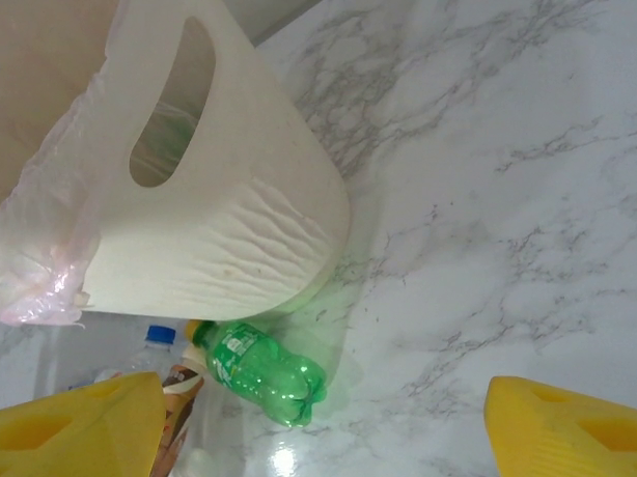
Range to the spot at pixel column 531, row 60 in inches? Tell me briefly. Depth: 15.7 inches.
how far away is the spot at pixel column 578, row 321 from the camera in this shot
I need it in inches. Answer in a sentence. It's 12.6 inches away.
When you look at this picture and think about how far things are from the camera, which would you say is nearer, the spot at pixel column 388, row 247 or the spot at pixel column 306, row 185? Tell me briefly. Going with the spot at pixel column 306, row 185.
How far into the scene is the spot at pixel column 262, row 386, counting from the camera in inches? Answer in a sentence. It's roughly 14.1 inches from the lens.
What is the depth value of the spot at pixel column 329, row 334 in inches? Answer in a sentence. It's about 15.9 inches away.
